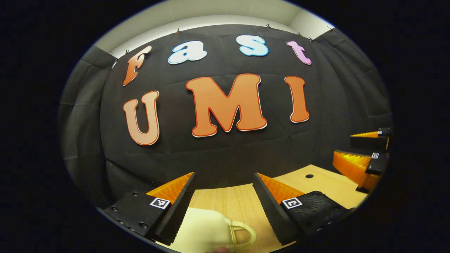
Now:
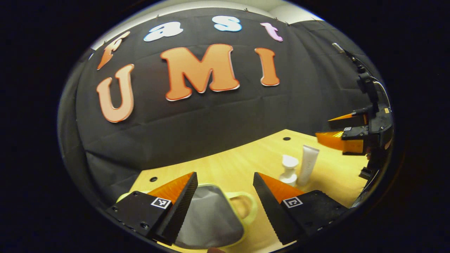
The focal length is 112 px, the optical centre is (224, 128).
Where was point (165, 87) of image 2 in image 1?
[190, 121]
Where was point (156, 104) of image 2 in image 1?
[182, 137]
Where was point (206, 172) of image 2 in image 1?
[221, 203]
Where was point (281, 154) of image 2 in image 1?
hidden
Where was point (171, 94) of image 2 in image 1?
[197, 130]
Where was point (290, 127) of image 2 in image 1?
[315, 163]
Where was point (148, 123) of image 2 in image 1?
[174, 152]
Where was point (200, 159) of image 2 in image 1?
[219, 189]
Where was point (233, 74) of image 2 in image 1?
[261, 112]
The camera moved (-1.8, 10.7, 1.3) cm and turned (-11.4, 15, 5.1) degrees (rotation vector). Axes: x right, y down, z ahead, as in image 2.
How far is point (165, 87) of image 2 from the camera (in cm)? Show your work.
Match in image 1: (190, 121)
Lens distortion: too large to triangulate
Estimated depth ≈ 45.2 cm
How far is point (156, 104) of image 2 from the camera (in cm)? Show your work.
Match in image 1: (182, 137)
Lens distortion: too large to triangulate
Estimated depth ≈ 47.0 cm
